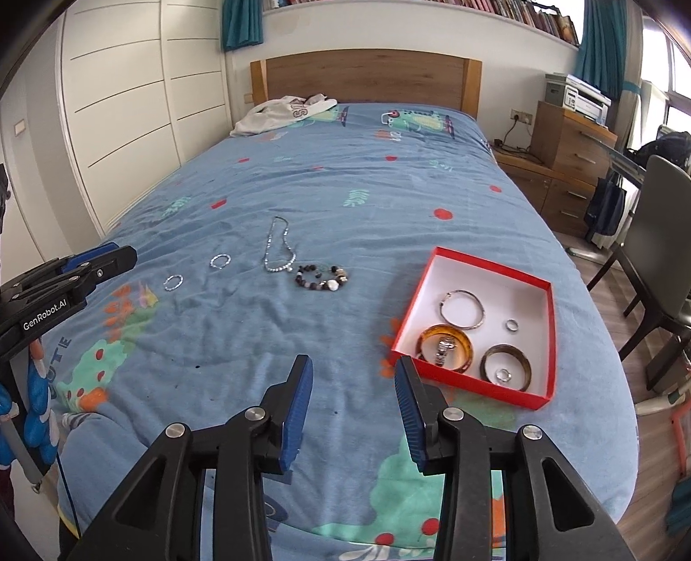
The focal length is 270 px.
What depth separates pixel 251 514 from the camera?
39mm

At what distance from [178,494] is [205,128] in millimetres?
2092

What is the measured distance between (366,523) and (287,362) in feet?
0.686

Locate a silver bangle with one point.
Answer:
(462,310)

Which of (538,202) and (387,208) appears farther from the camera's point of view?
(538,202)

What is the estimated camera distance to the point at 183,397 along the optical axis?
280mm

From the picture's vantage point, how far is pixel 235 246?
0.490 meters

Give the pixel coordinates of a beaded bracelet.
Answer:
(321, 276)

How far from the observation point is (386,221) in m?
0.538

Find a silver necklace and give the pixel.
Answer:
(279, 246)

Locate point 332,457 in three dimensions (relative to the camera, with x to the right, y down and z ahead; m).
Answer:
(-0.015, 0.179, 0.232)

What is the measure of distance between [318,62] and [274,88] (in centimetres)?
37.2

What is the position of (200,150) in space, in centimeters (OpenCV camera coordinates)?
(-100.7, -91.5, 153.2)

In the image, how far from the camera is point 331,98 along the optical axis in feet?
5.031

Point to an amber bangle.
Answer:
(445, 347)

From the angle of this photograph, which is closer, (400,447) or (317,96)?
(400,447)

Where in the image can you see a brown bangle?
[507,366]

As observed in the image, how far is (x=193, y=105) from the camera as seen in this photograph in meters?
1.308

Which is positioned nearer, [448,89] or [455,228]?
[455,228]

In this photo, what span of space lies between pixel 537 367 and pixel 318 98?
1.601m

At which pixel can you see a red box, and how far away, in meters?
(551, 335), 0.280 meters

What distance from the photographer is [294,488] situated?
0.692ft

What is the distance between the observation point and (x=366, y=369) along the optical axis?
1.002ft
